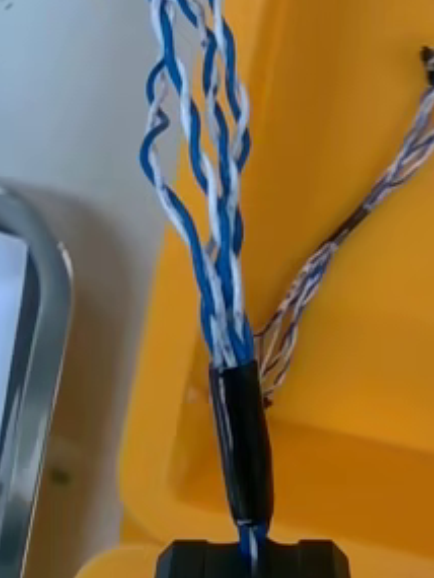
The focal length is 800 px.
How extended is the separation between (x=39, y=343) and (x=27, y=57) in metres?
0.109

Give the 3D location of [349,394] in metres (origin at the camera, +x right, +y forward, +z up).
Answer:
(0.052, 0.318, -0.040)

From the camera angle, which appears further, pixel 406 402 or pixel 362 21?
pixel 406 402

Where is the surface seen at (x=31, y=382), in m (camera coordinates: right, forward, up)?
(-0.071, 0.319, -0.035)

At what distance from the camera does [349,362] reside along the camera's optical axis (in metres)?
0.315

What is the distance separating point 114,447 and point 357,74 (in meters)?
0.178

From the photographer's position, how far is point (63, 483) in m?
0.346

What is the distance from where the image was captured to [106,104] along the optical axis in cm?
29.9

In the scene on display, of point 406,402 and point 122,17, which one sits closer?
point 122,17

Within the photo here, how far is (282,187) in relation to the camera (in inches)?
11.77

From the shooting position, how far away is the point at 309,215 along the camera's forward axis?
0.301 metres

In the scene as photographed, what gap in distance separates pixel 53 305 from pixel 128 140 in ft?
0.223

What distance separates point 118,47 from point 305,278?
11.2 cm

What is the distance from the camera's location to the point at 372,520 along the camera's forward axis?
27.7 cm

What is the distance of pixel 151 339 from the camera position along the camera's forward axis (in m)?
0.252

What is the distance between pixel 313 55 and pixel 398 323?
0.106 m

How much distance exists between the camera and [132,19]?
0.949 feet

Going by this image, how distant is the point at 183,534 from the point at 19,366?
102 millimetres

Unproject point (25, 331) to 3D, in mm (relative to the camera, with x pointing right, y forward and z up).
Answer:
(-75, 324, -16)

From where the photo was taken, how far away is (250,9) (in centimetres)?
22.0
